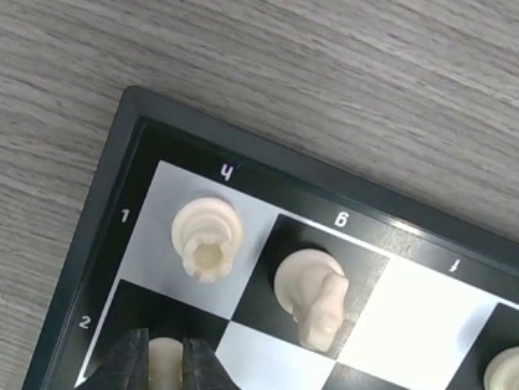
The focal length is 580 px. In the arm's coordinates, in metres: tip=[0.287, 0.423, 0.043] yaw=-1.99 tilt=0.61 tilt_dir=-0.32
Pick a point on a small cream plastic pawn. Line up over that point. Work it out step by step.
Small cream plastic pawn: at (163, 348)
Going straight down, the gripper lands at: (163, 349)
Gap right in the picture ≈ 0.001 m
Gap up in the picture ≈ 0.000 m
Picture right, in the arm's axes = (cos(yaw), sin(yaw)) = (cos(-1.99), sin(-1.99)) = (-0.407, -0.913)
Picture up, in the arm's axes = (-sin(yaw), cos(yaw)) = (0.913, -0.407)
Move = gap right * picture right + gap up * picture up = 0.001 * (-0.407, -0.913) + 0.000 * (0.913, -0.407) = (0.000, -0.001) m
New position = tip + move = (0.287, 0.423) + (0.000, -0.001) = (0.287, 0.422) m
Distance to move = sqrt(0.000^2 + (-0.001)^2) = 0.001 m
Lined up to begin with (within 0.02 m)? 0.001 < 0.02, so yes
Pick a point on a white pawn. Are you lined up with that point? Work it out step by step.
White pawn: at (310, 284)
Going straight down, the gripper lands at: (163, 349)
Gap right in the picture ≈ 0.036 m
Gap up in the picture ≈ 0.020 m
Picture right, in the arm's axes = (cos(yaw), sin(yaw)) = (cos(-1.99), sin(-1.99)) = (-0.407, -0.913)
Picture up, in the arm's axes = (-sin(yaw), cos(yaw)) = (0.913, -0.407)
Move = gap right * picture right + gap up * picture up = 0.036 * (-0.407, -0.913) + 0.020 * (0.913, -0.407) = (0.004, -0.041) m
New position = tip + move = (0.287, 0.423) + (0.004, -0.041) = (0.291, 0.382) m
Distance to move = sqrt(0.004^2 + (-0.041)^2) = 0.041 m
Lined up (within 0.02 m)? 0.041 >= 0.02, so no
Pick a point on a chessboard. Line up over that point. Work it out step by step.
Chessboard: at (444, 295)
Going straight down, the gripper lands at: (163, 349)
Gap right in the picture ≈ 0.074 m
Gap up in the picture ≈ 0.014 m
Picture right, in the arm's axes = (cos(yaw), sin(yaw)) = (cos(-1.99), sin(-1.99)) = (-0.407, -0.913)
Picture up, in the arm's axes = (-sin(yaw), cos(yaw)) = (0.913, -0.407)
Move = gap right * picture right + gap up * picture up = 0.074 * (-0.407, -0.913) + 0.014 * (0.913, -0.407) = (-0.017, -0.073) m
New position = tip + move = (0.287, 0.423) + (-0.017, -0.073) = (0.270, 0.350) m
Distance to move = sqrt((-0.017)^2 + (-0.073)^2) = 0.075 m
Lined up to begin with (within 0.02 m)? 0.075 >= 0.02, so no
